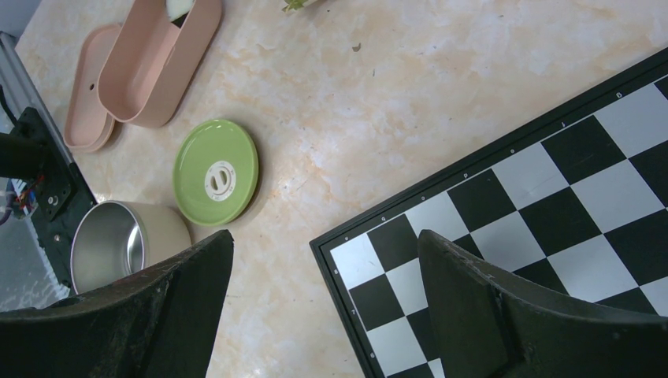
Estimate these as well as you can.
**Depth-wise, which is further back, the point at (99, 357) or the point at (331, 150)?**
point at (331, 150)

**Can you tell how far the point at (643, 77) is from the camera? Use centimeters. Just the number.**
21.6

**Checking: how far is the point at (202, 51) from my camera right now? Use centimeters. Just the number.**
39.5

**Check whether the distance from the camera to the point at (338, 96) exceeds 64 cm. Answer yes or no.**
No.

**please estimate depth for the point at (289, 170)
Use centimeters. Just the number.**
34.0

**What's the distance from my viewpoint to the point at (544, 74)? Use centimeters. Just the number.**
25.6

